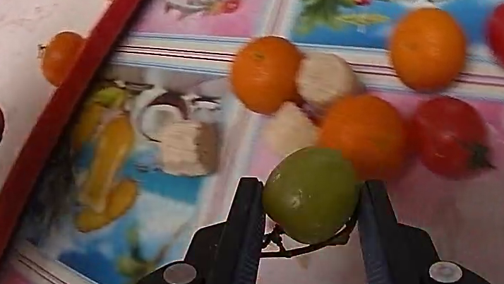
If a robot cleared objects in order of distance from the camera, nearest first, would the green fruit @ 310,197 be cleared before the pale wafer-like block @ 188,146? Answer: Yes.
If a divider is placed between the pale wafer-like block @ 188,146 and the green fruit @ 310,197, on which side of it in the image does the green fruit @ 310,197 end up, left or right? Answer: Right.
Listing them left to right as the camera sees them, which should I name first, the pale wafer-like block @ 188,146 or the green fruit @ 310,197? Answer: The pale wafer-like block.
